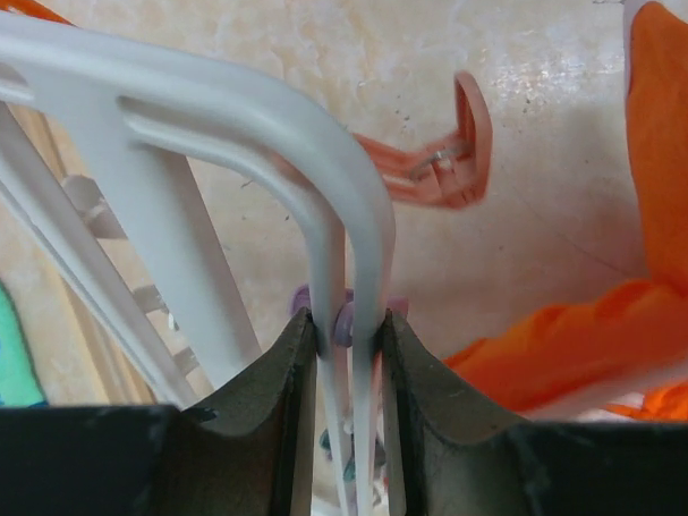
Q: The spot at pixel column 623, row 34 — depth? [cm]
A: 27.9 cm
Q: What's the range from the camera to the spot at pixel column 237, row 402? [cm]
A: 8.0 cm
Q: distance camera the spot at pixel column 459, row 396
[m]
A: 0.083 m
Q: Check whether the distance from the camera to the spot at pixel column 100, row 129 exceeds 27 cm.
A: No
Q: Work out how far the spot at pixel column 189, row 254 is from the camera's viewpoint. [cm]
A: 14.6 cm
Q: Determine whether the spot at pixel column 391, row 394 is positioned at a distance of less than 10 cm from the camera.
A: No
